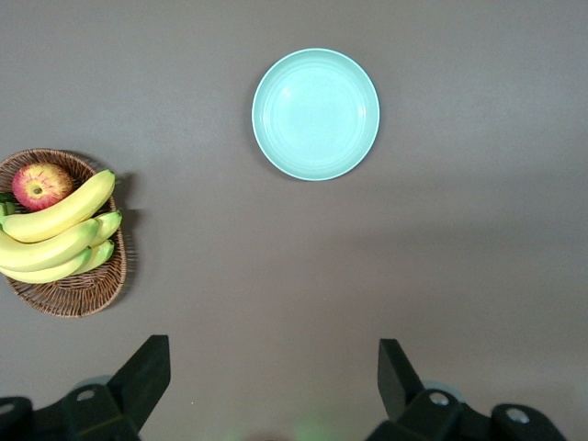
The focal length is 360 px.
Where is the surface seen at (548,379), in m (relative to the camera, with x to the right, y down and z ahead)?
(0.493, 0.304, 0.691)

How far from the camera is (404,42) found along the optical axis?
1.833 ft

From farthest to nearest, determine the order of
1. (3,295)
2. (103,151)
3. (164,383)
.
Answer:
(3,295) > (103,151) > (164,383)

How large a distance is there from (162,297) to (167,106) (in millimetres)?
325

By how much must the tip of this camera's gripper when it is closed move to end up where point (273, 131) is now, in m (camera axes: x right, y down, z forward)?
(-0.027, -0.210, 0.403)

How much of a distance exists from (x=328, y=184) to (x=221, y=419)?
0.49 m

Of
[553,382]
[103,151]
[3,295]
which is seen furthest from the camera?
[553,382]

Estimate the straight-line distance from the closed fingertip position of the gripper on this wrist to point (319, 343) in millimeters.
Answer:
517

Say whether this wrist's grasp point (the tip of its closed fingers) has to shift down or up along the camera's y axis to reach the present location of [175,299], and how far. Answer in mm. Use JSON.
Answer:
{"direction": "down", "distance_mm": 70}

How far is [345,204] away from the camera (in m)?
0.60

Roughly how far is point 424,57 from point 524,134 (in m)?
0.22

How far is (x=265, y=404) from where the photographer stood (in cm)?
67.7

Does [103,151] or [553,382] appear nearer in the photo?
[103,151]

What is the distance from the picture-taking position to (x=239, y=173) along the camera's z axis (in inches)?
23.19

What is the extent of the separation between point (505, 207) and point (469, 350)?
277 millimetres

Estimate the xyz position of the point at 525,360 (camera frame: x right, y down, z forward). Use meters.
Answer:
(0.442, 0.263, 0.680)

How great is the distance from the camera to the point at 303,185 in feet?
1.96

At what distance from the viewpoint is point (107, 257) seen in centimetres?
57.4

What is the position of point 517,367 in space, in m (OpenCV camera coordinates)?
(0.427, 0.278, 0.682)

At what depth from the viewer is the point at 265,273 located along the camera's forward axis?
24.57 inches

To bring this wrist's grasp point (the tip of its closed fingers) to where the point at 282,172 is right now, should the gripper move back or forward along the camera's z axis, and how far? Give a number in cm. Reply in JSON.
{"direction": "forward", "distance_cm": 42.6}

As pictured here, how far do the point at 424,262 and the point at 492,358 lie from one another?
24.6 cm

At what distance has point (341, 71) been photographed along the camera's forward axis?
552 mm

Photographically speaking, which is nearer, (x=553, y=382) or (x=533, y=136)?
(x=533, y=136)

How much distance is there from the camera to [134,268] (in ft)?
2.02

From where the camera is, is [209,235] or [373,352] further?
[373,352]

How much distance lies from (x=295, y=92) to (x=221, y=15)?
0.16 metres
